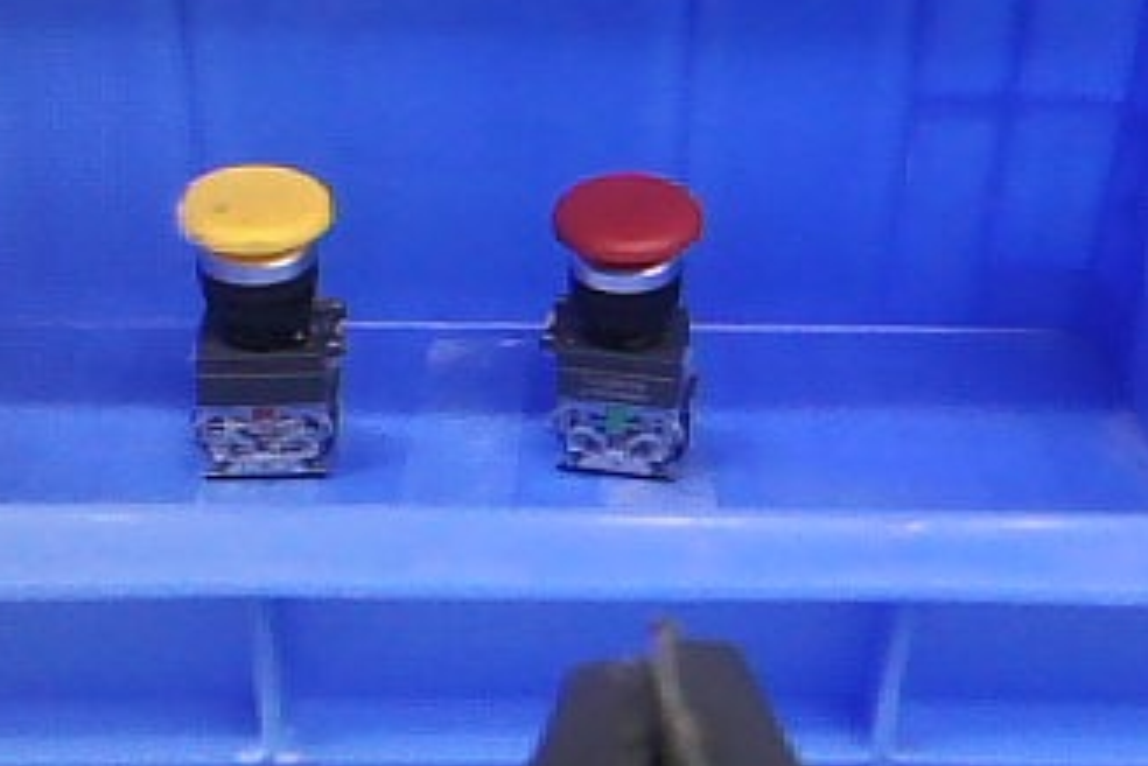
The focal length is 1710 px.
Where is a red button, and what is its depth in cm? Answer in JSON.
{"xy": [628, 222], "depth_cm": 41.0}
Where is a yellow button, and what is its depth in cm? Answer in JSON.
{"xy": [239, 211], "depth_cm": 40.1}
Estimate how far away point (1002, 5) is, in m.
0.45
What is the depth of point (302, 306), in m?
0.41
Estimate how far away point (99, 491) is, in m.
0.42
